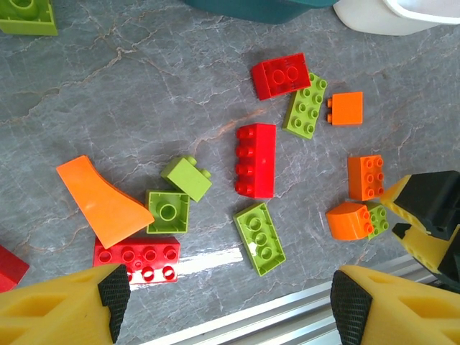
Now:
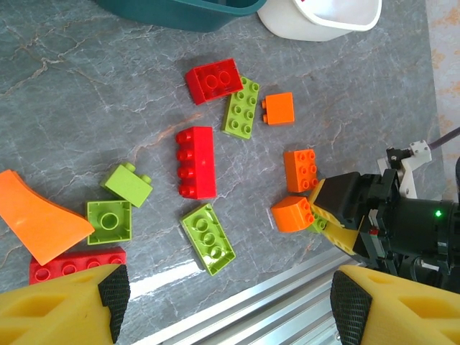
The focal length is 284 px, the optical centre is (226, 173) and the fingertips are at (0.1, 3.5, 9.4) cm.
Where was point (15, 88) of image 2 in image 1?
[92, 77]
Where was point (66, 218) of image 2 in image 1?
[129, 205]
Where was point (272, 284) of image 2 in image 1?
[317, 291]
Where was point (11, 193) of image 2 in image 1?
[83, 177]
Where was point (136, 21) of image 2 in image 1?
[207, 11]
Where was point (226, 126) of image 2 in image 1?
[288, 124]
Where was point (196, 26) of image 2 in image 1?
[266, 17]
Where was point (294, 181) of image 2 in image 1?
[358, 188]
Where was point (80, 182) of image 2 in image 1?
[143, 171]
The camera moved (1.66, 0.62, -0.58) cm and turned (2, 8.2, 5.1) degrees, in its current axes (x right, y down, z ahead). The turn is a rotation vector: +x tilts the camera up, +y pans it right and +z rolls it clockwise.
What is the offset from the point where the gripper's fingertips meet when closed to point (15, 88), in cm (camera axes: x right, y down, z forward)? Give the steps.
In image 1: (92, 77)
Lens distortion: small
With the camera's turn undone = (92, 77) rotated by (-2, -8.2, -5.1) degrees = (32, 95)
Parallax in x = 32 - 15 = 17 px
Pixels from centre = 32 - 226 = -194 px
Depth = (focal length * move right - pixels from centre * move ahead) / parallax = (284 * 1.66 - (-194) * (-0.58)) / 17 = (471.44 - 112.52) / 17 = 358.92 / 17 = 21.1 cm
Right of the camera: about -15.9 cm
Down from the camera: about -6.4 cm
Offset = (right, down, depth) - fingertips = (-15.9, -6.4, 21.1) - (0.1, 3.5, 9.4) = (-16.0, -9.9, 11.7) cm
Would closing now pinch that exact spot? no
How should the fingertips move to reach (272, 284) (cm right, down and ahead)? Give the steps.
In image 1: (317, 291)
Lens distortion: small, but the point shifts too little to triangulate reliably
Depth: about 32.5 cm
Right of the camera = (x - centre x) * depth / focal length = (272 - 226) * 32.5 / 284 = 5.3 cm
Down from the camera = (y - centre y) * depth / focal length = (284 - 173) * 32.5 / 284 = 12.7 cm
Offset = (right, down, depth) - fingertips = (5.3, 12.7, 32.5) - (0.1, 3.5, 9.4) = (5.2, 9.2, 23.1) cm
Would closing now pinch that exact spot? no
